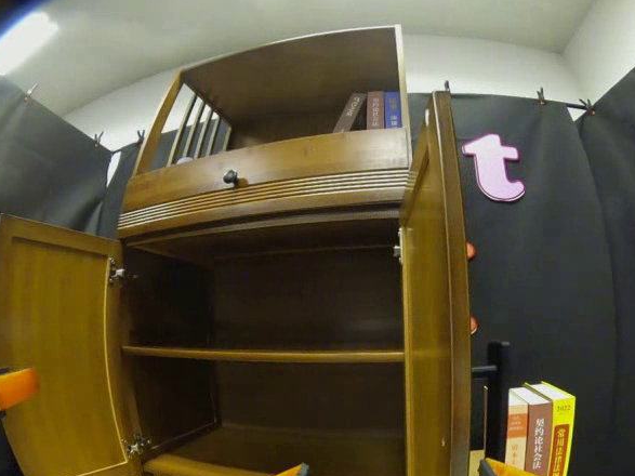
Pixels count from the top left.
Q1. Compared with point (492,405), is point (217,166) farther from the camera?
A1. Yes.

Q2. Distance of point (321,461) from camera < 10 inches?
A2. No.

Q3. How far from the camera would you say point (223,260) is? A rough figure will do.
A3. 38 inches.

